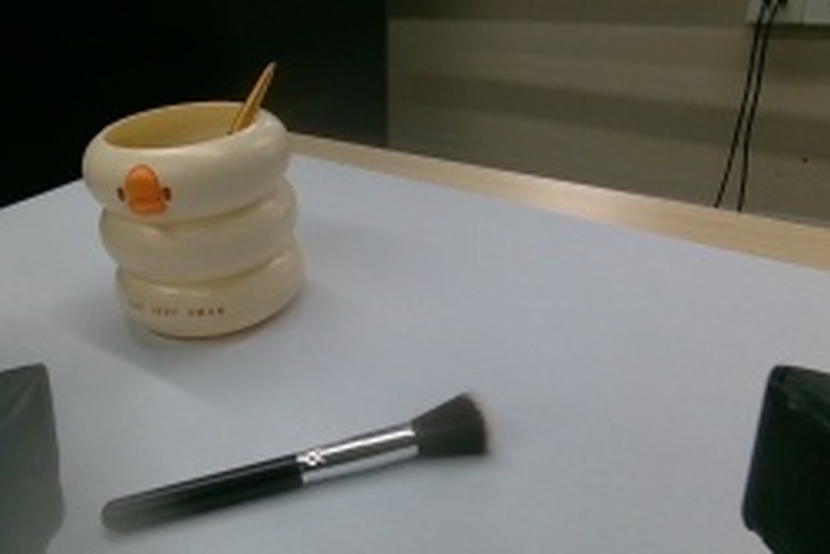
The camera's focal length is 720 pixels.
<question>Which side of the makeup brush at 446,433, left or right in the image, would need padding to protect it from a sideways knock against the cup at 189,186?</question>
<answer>left</answer>
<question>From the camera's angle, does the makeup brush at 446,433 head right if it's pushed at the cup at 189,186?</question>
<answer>no</answer>
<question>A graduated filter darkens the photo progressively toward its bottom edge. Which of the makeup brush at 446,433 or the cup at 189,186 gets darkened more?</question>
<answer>the makeup brush</answer>
